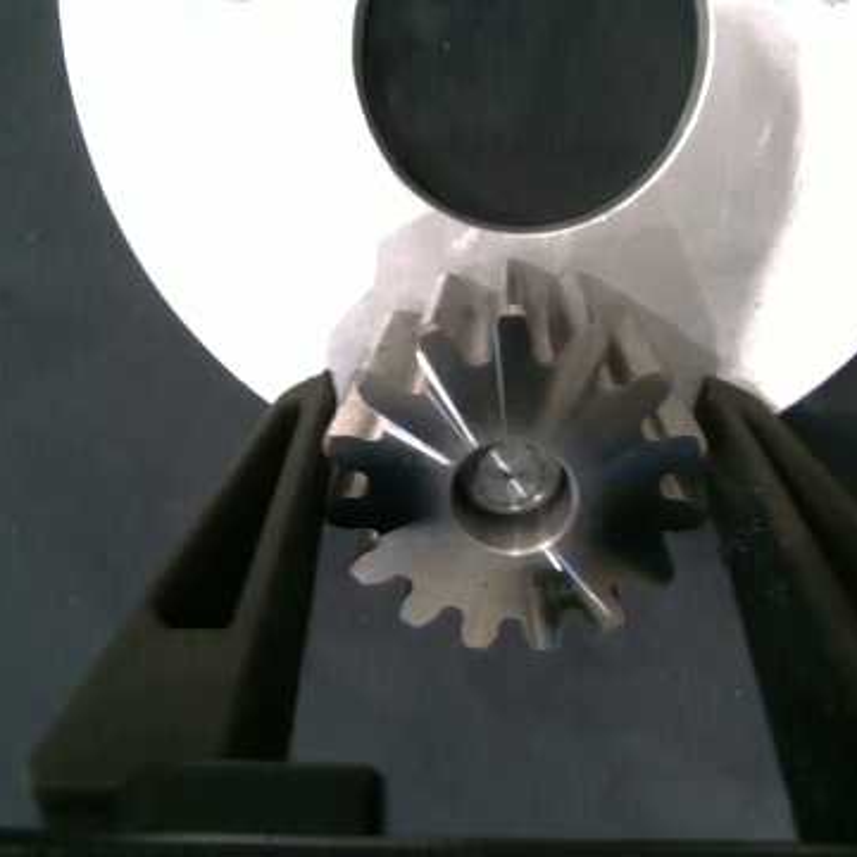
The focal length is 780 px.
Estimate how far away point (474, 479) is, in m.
0.108
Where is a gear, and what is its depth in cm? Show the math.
Pixel: (515, 441)
Edges: (382, 333), (631, 582)
Size in pixels = √((631 − 382)² + (582 − 333)²) = 352 px
Physical size ≈ 4.9 cm
Depth = focal length × physical size / size in pixels = 780 × 4.9 / 352 = 10.9 cm
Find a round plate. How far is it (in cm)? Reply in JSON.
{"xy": [774, 239], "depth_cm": 12.0}
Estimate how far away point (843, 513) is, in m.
0.094
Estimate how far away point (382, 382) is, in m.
0.101
